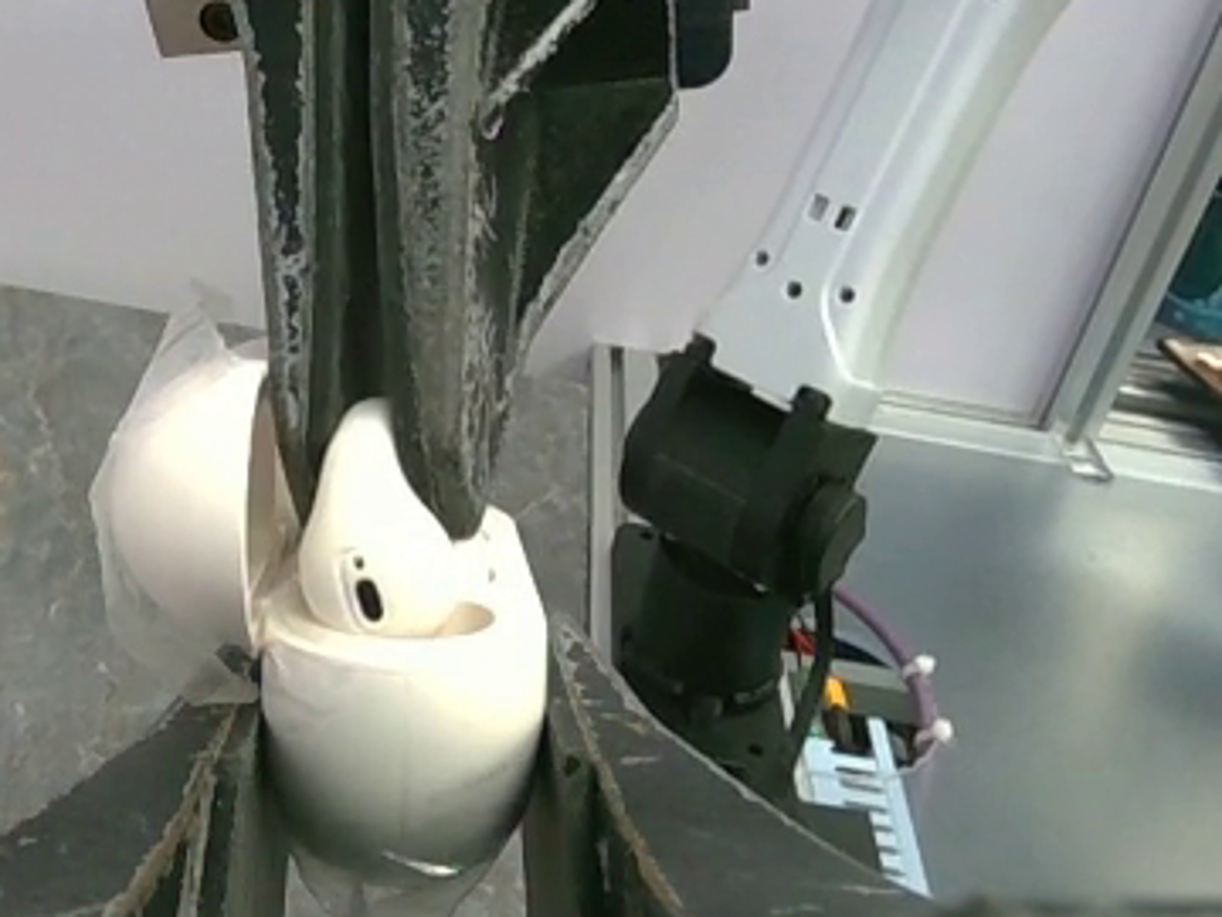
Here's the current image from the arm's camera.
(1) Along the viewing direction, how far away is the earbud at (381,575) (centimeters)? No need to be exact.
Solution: Around 11 cm.
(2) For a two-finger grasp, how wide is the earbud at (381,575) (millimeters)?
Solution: I'd say 12 mm.
